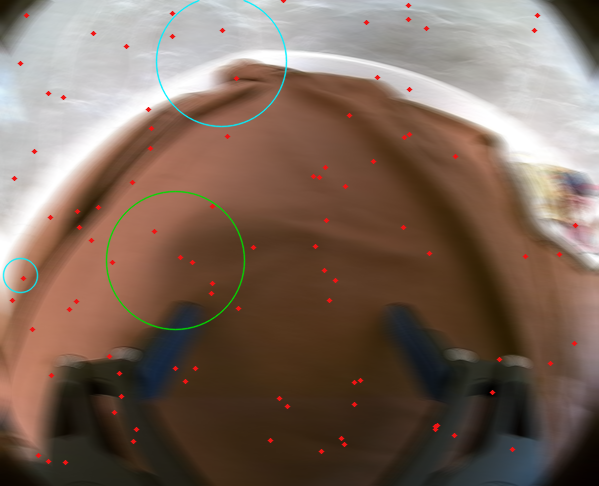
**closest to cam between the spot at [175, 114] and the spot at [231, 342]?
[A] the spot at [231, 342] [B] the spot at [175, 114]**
A

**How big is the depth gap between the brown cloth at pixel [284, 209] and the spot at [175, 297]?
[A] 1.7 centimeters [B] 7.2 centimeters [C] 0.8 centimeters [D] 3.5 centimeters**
D

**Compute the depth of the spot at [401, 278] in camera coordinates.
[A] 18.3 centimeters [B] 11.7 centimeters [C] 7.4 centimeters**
B

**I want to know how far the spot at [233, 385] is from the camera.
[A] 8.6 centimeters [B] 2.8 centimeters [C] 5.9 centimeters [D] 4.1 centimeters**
A

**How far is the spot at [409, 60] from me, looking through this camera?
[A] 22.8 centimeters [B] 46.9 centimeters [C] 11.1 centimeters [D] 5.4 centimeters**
A

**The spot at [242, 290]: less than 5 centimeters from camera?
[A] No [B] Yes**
A

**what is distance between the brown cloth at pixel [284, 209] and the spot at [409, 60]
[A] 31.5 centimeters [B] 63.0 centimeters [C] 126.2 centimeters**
A

